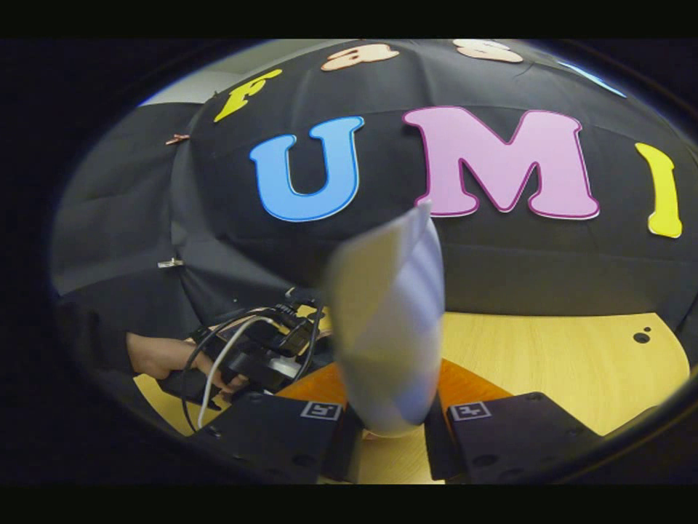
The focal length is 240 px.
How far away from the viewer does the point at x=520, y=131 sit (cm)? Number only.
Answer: 27.4
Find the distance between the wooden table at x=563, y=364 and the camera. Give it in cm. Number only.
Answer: 24.2
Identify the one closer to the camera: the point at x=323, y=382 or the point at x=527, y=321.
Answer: point at x=323, y=382
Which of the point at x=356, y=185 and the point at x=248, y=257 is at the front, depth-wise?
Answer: point at x=356, y=185
